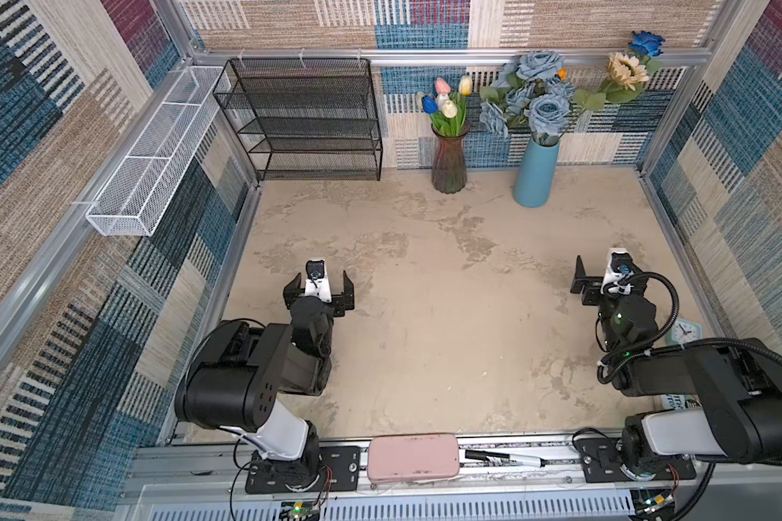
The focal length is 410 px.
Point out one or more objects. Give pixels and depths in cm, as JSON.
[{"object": "black wire shelf rack", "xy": [318, 117], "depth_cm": 113.1}]
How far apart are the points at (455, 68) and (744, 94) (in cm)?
64.4
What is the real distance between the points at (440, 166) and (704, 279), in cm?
73.2
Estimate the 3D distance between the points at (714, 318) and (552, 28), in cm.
79.5
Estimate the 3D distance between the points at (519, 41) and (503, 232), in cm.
47.9
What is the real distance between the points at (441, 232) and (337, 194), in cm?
33.3
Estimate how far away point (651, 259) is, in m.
1.046
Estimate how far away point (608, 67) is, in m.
0.854
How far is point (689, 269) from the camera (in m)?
1.081
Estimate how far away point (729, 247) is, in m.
0.942
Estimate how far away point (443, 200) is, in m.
1.170
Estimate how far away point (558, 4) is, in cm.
90.5
